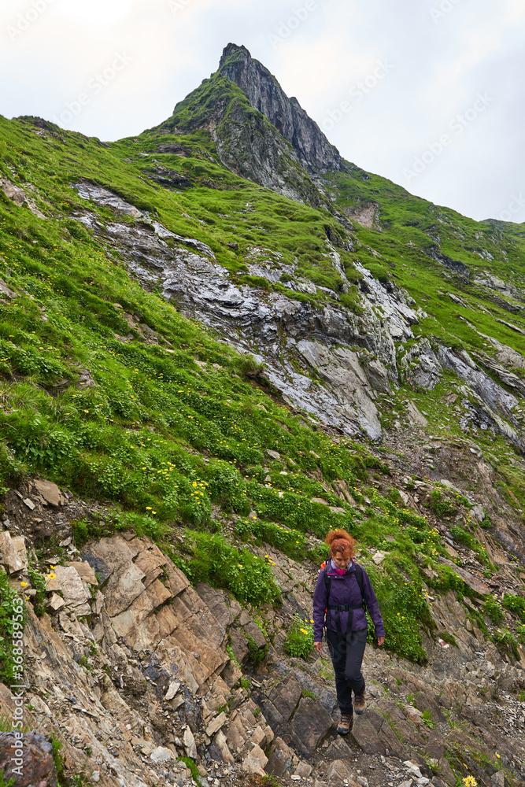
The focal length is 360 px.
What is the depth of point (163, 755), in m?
4.746
